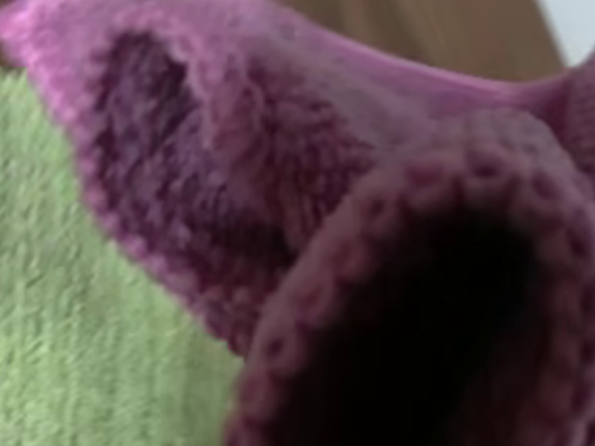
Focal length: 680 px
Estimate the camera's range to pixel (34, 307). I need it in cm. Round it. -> 15
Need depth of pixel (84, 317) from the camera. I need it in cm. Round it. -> 15
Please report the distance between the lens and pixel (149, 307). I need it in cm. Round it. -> 16
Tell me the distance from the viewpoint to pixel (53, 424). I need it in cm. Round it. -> 14
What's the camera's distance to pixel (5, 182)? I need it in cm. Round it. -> 15
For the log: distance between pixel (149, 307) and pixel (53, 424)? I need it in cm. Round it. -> 3
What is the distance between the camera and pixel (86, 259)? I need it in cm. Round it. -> 15
